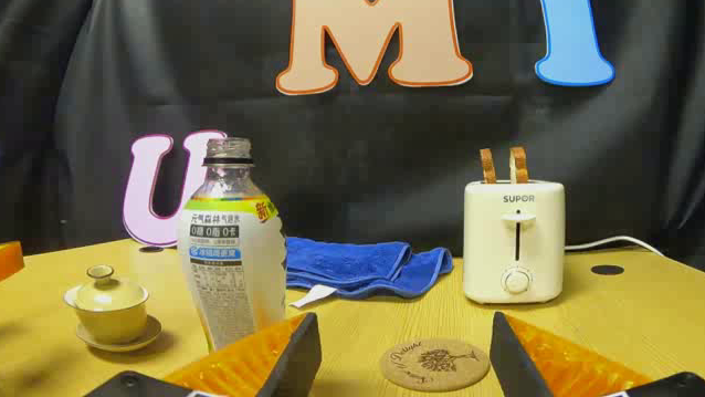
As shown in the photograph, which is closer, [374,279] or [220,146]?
[220,146]

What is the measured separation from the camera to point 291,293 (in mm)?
479

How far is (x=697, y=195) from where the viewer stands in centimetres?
43.7

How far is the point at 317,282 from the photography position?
493mm

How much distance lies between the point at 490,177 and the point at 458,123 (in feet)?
0.582

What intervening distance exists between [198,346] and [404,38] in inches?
25.06

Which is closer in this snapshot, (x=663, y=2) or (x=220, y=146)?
(x=220, y=146)

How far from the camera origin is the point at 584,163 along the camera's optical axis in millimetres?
530

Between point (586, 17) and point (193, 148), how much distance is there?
35.32 inches

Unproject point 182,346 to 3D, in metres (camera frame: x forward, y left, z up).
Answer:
(0.306, 0.179, -0.173)

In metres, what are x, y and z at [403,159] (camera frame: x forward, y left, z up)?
(0.647, -0.094, 0.081)

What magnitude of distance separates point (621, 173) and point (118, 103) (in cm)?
117.8

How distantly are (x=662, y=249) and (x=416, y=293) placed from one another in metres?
0.512

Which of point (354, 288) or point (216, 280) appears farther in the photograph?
point (354, 288)

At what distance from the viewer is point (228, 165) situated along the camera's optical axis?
200mm

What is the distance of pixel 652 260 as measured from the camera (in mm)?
444

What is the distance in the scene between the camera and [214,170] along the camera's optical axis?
0.659 feet

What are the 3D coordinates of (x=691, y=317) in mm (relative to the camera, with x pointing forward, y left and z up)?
(232, -354, -166)

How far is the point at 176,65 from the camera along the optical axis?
2.449ft

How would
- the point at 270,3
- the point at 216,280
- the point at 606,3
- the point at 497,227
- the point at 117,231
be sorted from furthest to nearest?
1. the point at 117,231
2. the point at 270,3
3. the point at 606,3
4. the point at 497,227
5. the point at 216,280

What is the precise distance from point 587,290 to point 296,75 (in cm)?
66.4

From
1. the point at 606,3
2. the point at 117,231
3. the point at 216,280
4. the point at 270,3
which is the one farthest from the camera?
the point at 117,231

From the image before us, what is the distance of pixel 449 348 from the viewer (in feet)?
1.011
